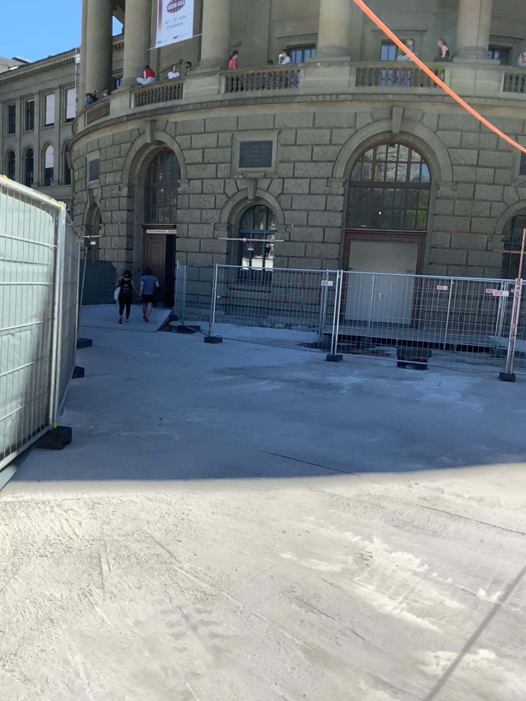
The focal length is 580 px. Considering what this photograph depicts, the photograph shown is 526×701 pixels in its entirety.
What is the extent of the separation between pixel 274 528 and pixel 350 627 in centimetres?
102

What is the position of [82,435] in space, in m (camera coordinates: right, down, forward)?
(-1.50, 0.72, 4.81)

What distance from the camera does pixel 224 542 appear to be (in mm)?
3277

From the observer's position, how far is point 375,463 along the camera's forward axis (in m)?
4.92

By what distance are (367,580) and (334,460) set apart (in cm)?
196

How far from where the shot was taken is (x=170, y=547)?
10.3 feet

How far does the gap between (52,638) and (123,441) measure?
256cm

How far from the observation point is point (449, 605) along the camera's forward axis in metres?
2.80

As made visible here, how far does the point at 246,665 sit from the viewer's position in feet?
7.40

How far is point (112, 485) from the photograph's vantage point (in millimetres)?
4051

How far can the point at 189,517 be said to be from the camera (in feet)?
11.8

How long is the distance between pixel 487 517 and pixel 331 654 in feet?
6.56

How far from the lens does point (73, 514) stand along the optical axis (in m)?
3.47

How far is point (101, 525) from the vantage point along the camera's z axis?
3.36 meters

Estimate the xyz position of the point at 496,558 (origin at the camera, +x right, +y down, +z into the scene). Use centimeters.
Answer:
(133, 121, 334)

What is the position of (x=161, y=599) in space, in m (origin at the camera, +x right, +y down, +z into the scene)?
(-0.47, 1.14, 2.64)
